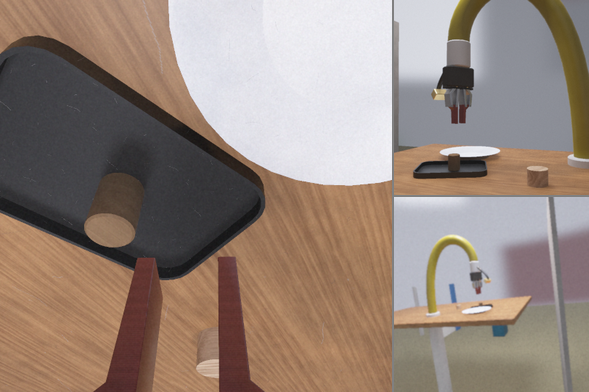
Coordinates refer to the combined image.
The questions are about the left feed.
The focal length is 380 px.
Tell me the distance from the viewpoint to point (339, 28). Measure in cm.
Answer:
16.5 cm
Guess how far the cylinder at (114, 211) is from the lens. Measure in cm.
Answer:
20.6 cm
i need the depth for point (187, 371)
Measure in cm.
Answer:
43.1 cm
